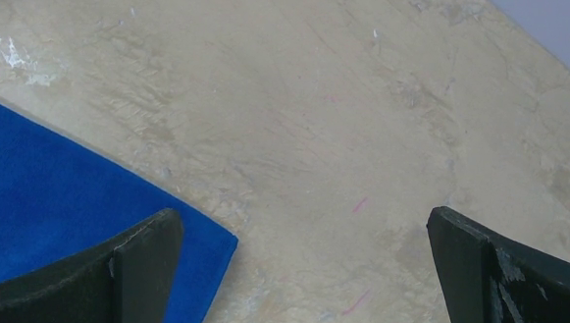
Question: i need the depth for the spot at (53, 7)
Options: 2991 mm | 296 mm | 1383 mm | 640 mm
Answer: 296 mm

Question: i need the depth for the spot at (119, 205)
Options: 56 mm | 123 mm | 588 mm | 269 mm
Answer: 269 mm

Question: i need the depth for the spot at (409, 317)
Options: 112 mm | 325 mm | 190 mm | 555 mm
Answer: 325 mm

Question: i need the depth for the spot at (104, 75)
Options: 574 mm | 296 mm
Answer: 296 mm

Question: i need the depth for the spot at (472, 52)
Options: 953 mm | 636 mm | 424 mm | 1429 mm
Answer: 424 mm

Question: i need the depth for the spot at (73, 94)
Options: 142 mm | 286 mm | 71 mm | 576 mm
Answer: 286 mm

